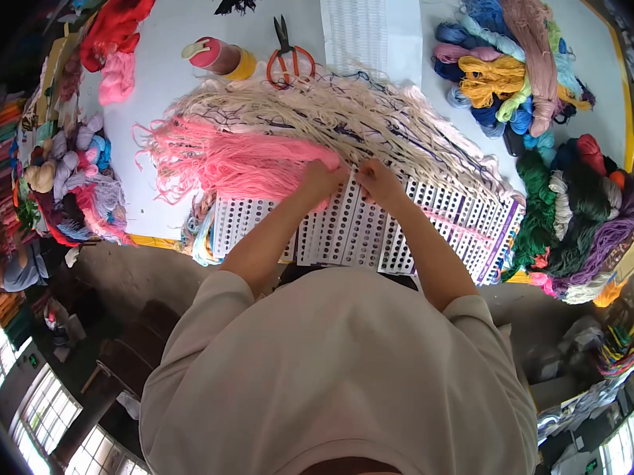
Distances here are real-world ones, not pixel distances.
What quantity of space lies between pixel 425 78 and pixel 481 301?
1.606 feet

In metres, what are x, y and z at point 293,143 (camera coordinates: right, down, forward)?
(-0.051, -0.202, 0.495)

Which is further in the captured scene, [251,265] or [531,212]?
[531,212]

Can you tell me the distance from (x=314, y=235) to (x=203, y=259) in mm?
356

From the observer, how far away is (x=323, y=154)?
47.2 centimetres

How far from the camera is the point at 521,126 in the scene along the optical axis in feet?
1.16

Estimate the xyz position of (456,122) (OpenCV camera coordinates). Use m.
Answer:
(0.318, -0.272, 0.450)

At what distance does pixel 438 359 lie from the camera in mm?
193

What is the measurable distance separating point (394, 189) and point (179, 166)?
575 millimetres

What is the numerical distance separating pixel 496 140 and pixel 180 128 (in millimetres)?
796

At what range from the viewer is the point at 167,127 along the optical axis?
0.55 m

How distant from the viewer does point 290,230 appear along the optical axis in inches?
16.28

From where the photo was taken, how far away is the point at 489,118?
387 mm

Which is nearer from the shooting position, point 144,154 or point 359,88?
point 359,88

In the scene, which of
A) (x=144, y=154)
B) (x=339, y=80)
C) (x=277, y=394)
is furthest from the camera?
(x=144, y=154)

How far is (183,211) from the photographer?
0.67m

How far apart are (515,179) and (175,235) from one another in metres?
1.03

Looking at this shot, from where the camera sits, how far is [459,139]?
453 mm

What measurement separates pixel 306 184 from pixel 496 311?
1.88 m

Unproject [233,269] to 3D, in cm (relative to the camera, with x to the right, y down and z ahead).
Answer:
(-13.2, 4.9, 36.6)

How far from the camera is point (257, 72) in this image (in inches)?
18.36

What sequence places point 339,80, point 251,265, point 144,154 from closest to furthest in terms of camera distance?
point 251,265, point 339,80, point 144,154

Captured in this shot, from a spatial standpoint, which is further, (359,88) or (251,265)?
(359,88)
